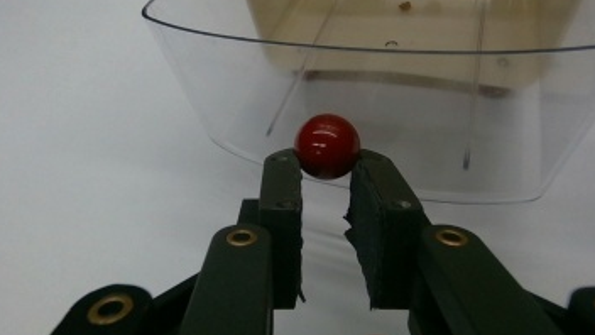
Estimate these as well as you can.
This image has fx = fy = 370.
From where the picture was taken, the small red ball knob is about 9.8 cm away.
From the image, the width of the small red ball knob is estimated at 1.8 cm.
